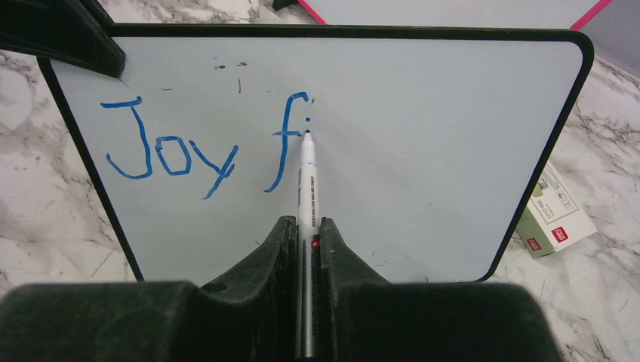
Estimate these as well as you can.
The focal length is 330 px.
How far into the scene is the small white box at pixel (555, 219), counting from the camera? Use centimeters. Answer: 31.3
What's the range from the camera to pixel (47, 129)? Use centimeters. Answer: 34.2
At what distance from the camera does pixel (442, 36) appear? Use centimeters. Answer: 16.9
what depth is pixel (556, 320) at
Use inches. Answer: 12.3
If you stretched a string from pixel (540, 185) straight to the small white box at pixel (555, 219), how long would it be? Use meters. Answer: 0.035
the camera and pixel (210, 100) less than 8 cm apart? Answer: Nope
